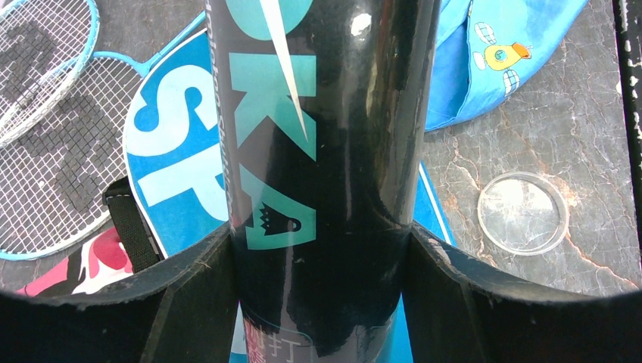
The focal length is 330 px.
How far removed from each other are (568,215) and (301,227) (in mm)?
252

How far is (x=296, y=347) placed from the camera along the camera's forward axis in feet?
0.361

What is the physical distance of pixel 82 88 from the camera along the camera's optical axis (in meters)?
0.359

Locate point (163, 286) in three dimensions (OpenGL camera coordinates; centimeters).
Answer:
(-3.7, -2.4, -7.3)

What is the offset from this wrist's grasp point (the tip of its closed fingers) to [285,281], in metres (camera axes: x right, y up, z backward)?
(-0.010, -0.011, 0.051)

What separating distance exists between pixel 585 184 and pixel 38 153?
0.526 metres

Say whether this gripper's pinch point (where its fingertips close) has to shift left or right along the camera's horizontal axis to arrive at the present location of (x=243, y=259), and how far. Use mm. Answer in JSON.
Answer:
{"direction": "left", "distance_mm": 25}

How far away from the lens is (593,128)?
268mm

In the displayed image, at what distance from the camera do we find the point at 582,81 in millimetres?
279

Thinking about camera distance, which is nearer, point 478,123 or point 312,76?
point 312,76

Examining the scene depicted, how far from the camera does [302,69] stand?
7.2 centimetres

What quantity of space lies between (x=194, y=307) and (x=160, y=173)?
229mm

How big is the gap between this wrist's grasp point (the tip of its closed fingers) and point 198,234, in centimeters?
15.9

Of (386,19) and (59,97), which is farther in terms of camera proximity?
(59,97)

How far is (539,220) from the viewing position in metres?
0.257

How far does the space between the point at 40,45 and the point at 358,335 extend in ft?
1.607

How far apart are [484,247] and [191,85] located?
29.7 cm

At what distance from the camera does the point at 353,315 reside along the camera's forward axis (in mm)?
104

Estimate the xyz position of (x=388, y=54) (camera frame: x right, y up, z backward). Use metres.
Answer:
(0.014, 0.028, -0.072)

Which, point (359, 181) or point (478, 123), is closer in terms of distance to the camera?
point (359, 181)

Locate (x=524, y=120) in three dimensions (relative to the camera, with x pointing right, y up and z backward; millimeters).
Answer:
(170, 53, -279)

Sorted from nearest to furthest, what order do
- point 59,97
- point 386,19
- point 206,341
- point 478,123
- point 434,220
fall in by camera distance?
point 386,19
point 206,341
point 434,220
point 478,123
point 59,97

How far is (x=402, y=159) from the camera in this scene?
87 millimetres

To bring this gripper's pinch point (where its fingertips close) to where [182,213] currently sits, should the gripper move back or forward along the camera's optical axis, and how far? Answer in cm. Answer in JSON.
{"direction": "forward", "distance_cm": 12.3}

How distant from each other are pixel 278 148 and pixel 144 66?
339 mm

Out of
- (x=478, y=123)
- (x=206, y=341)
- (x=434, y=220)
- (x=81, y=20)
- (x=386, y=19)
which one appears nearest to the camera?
(x=386, y=19)

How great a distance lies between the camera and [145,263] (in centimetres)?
26.1
